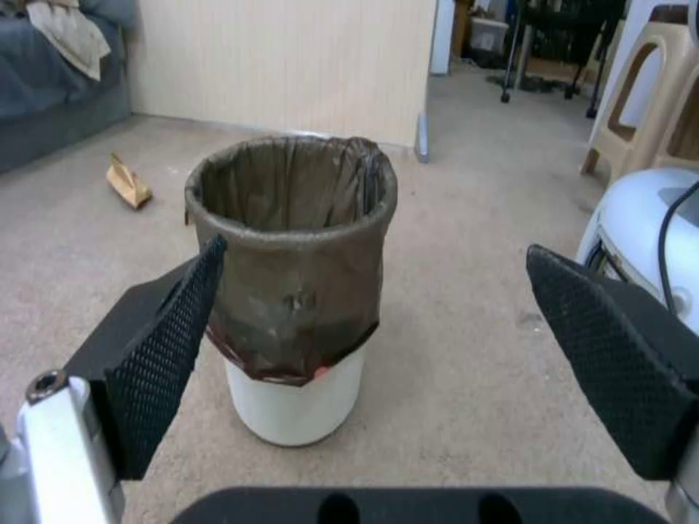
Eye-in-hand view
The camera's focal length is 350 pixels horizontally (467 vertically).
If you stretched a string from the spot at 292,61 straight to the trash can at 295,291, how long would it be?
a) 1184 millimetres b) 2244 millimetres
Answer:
a) 1184 millimetres
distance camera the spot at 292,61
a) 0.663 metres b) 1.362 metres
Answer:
b) 1.362 metres
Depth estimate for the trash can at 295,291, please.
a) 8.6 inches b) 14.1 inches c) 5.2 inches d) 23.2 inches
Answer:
b) 14.1 inches
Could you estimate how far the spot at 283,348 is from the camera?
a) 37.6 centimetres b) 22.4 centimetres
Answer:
a) 37.6 centimetres
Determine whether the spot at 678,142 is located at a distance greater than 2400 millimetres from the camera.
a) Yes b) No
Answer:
b) No
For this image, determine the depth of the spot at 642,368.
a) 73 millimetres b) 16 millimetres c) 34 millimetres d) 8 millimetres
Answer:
a) 73 millimetres
